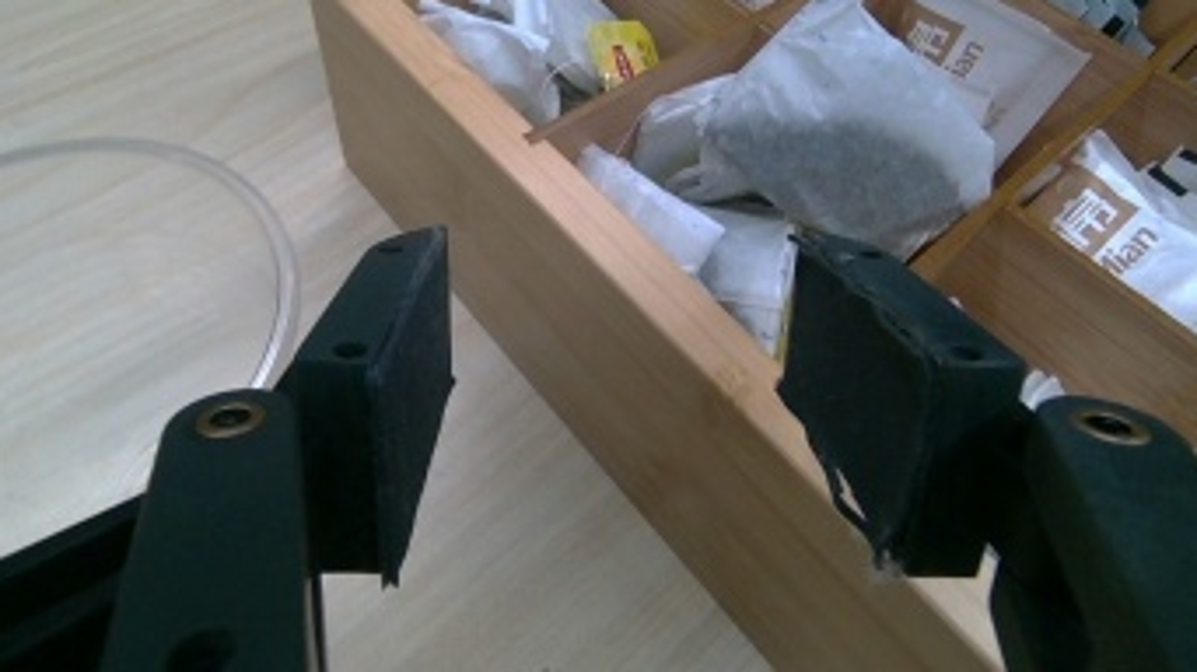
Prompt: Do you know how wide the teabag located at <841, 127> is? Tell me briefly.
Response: That'd be about 0.053 meters.

